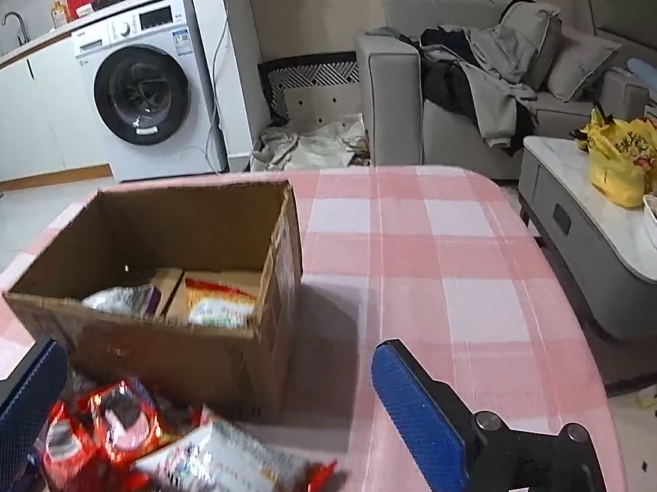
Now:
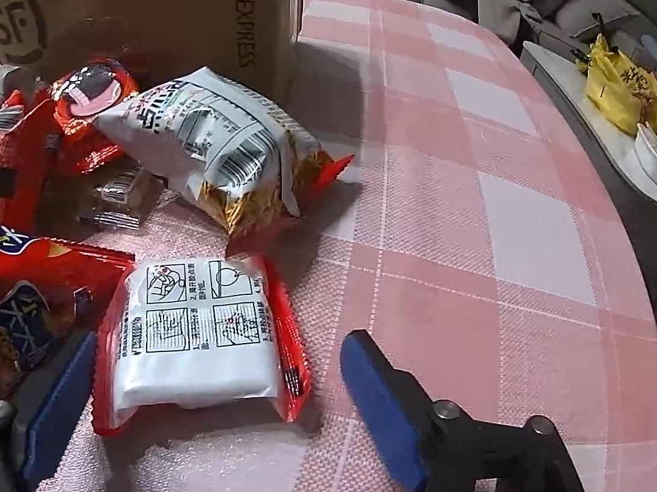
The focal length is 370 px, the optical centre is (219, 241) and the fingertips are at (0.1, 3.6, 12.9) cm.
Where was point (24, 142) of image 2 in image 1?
[84, 478]
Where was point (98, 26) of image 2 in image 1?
[118, 354]
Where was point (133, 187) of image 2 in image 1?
out of view
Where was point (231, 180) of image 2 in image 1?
out of view
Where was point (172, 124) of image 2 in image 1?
[190, 491]
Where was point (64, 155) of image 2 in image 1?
[113, 478]
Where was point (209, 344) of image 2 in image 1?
out of view
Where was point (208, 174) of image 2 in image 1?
out of view
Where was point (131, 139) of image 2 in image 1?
[163, 484]
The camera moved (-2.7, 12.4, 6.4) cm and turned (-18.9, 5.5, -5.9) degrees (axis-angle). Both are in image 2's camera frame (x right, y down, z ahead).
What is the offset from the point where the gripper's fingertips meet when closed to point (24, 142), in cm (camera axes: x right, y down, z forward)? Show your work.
Same point in image 1: (84, 478)
Lens distortion: too large to triangulate
Depth by eye ≈ 15.7 cm
Right of the camera ≈ -9.5 cm
Down from the camera ≈ -4.8 cm
From the fingertips = (right, down, depth) - fingertips = (-9.5, -4.8, 15.7) - (0.1, 3.6, 12.9) = (-9.6, -8.4, 2.8) cm
If I closed now, would that point be between the fingertips? no
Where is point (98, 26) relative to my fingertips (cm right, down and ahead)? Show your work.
Same point in image 1: (118, 354)
Lens distortion: too large to triangulate
Depth by eye ≈ 19.5 cm
Right of the camera ≈ -7.7 cm
Down from the camera ≈ -13.5 cm
From the fingertips = (right, down, depth) - fingertips = (-7.7, -13.5, 19.5) - (0.1, 3.6, 12.9) = (-7.8, -17.1, 6.6) cm
If I closed now, would that point be between the fingertips? no
